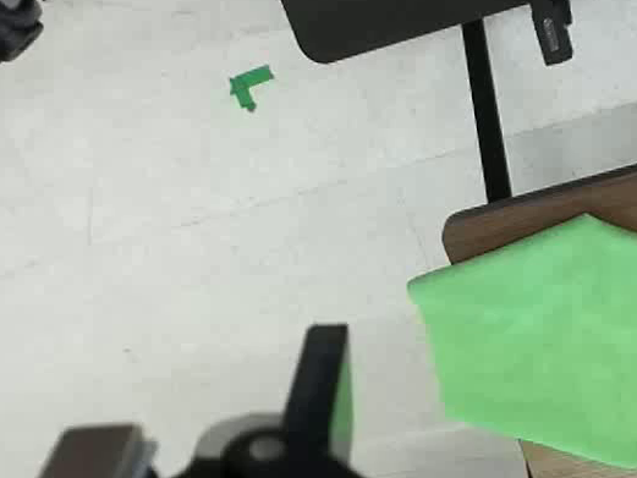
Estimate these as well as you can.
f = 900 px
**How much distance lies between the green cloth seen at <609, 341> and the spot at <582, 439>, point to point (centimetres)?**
10.6 centimetres

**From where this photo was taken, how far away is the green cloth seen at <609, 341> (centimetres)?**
71.3 centimetres

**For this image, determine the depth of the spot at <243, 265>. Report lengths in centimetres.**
167.1 centimetres

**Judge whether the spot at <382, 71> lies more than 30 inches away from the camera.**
yes

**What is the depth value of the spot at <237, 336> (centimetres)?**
174.7 centimetres

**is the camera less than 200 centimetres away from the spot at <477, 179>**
yes

